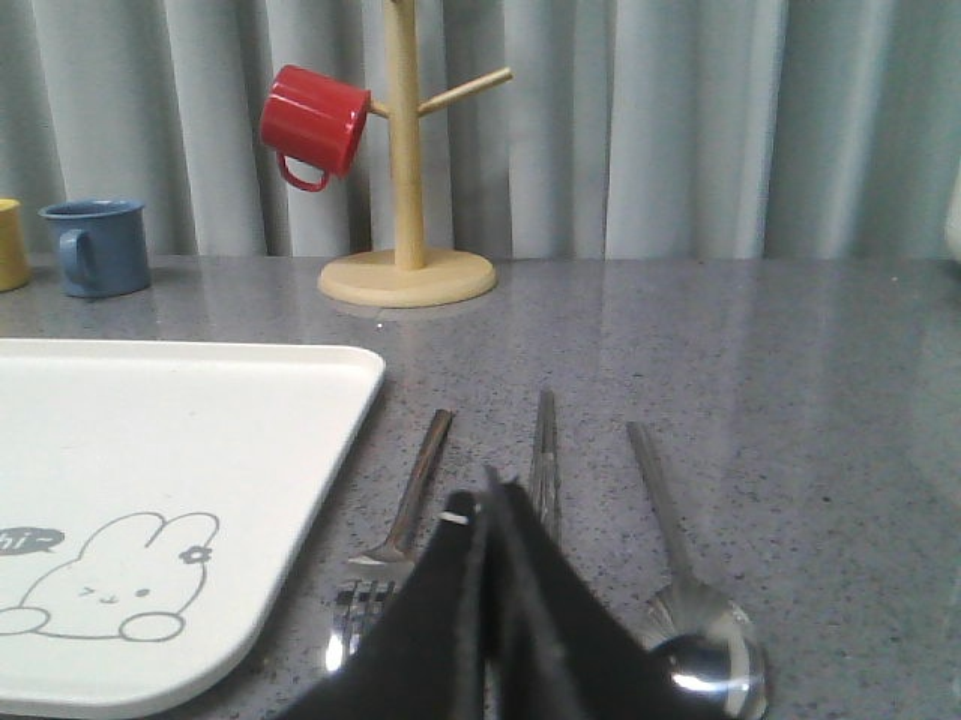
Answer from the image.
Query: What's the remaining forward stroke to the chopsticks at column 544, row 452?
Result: About 21.1 cm.
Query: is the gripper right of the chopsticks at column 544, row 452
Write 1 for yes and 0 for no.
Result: 0
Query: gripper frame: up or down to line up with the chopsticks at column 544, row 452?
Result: Down.
